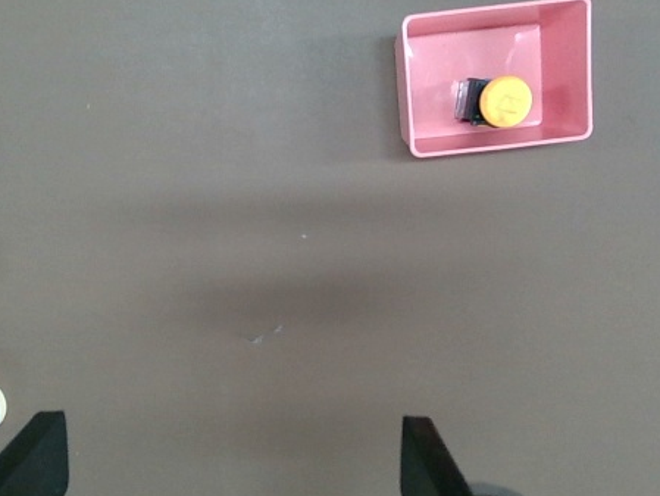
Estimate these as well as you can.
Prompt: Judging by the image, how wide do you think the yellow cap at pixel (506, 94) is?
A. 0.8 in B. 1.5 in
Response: B

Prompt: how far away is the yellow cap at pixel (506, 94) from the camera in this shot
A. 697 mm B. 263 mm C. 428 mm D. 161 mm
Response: C

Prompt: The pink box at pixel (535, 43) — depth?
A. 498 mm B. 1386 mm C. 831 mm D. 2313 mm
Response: A

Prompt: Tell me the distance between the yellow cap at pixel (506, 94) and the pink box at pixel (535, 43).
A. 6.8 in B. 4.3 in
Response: B

